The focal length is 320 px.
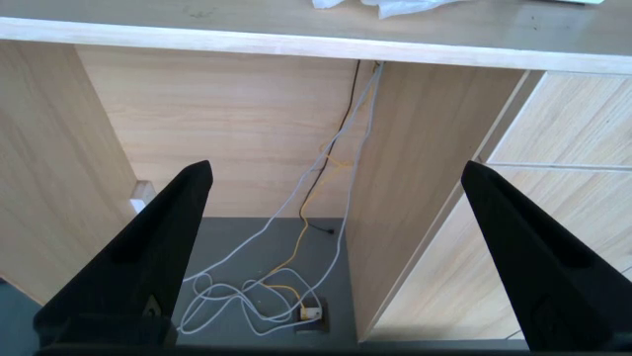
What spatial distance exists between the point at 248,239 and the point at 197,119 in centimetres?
51.3

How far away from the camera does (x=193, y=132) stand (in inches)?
39.74

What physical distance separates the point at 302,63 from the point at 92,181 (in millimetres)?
642

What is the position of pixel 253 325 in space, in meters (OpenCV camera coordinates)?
(-0.215, 0.464, 1.090)

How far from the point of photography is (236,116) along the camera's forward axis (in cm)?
97.1

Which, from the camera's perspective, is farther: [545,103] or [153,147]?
[153,147]

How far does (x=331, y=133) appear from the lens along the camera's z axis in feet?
3.369

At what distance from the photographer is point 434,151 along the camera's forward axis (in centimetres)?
56.2

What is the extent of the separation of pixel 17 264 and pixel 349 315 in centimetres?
89.6

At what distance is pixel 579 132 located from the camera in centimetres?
36.4

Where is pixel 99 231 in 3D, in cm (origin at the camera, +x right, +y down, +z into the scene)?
(-61.5, 13.4, 92.8)

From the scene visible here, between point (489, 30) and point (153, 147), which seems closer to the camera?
point (489, 30)

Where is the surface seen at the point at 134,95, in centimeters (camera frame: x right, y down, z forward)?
(-50.6, -24.3, 91.0)

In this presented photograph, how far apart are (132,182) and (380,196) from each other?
0.826m

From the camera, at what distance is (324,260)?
124.8 cm

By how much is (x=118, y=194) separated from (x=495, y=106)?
1043 mm

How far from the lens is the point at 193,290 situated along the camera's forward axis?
1.150m

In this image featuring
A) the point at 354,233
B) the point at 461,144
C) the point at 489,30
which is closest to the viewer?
the point at 489,30

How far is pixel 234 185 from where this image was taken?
1.198 meters

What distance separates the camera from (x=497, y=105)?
390mm

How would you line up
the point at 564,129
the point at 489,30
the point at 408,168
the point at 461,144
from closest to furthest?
the point at 489,30
the point at 564,129
the point at 461,144
the point at 408,168

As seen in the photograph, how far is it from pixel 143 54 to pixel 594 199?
0.959 m

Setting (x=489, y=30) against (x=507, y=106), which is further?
(x=507, y=106)
